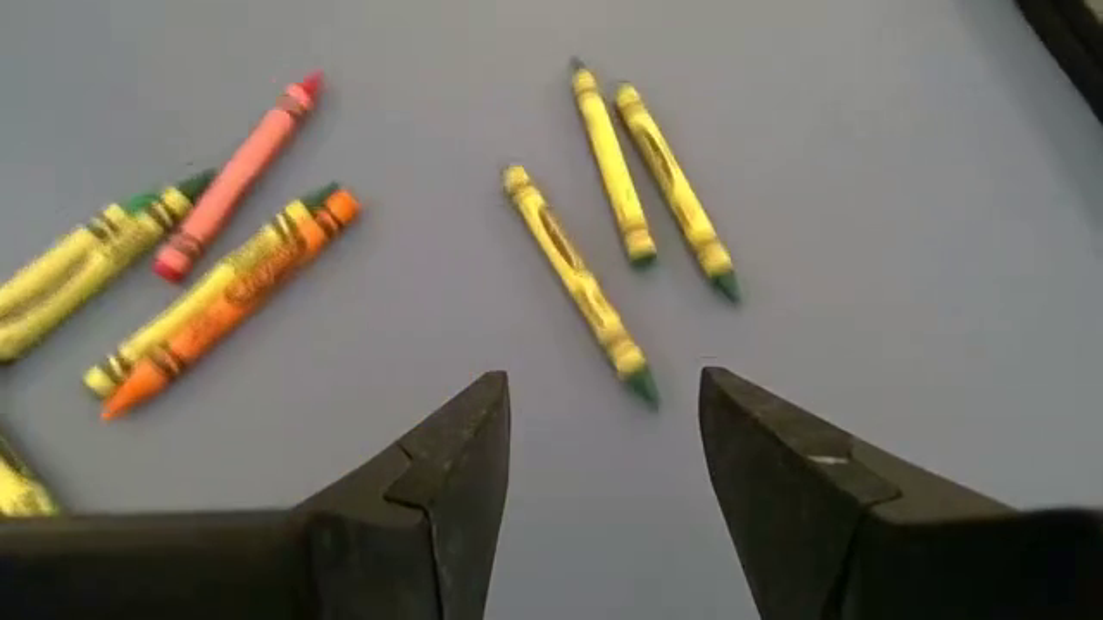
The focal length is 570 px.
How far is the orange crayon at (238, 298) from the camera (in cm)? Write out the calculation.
Physical size ≈ 9.3 cm
Edges: (102, 417), (354, 198)
Size in the image = sqrt((354 - 102)^2 + (417 - 198)^2) = 334 px
Depth = focal length * physical size / size in the image = 570 * 9.3 / 334 = 15.9 cm
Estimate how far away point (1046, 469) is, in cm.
15.5
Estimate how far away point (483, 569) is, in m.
0.086
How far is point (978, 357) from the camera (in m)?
0.169
